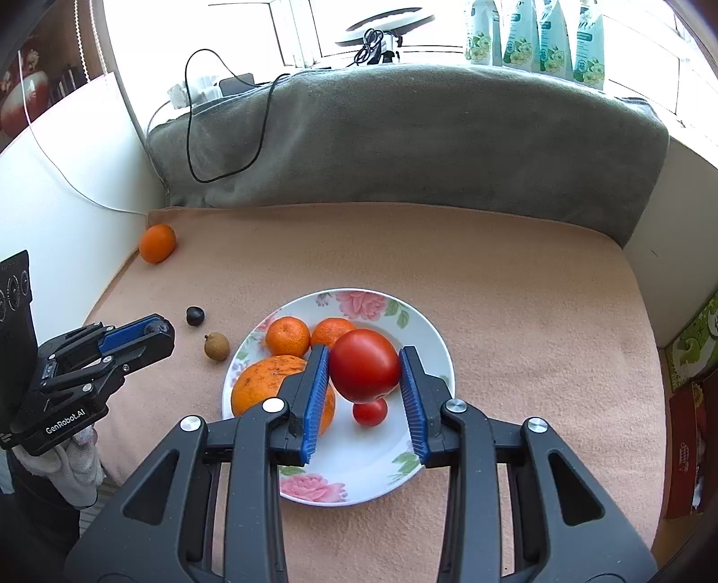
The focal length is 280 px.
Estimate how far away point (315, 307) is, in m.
0.250
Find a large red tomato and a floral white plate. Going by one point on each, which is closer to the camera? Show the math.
Large red tomato: pixel (365, 371), depth ≈ 10.9 cm
Floral white plate: pixel (357, 464), depth ≈ 16.1 cm
Compare the depths: 10.9 < 16.1
Closer to the camera: large red tomato
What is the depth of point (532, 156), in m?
0.237
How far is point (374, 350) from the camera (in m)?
0.112
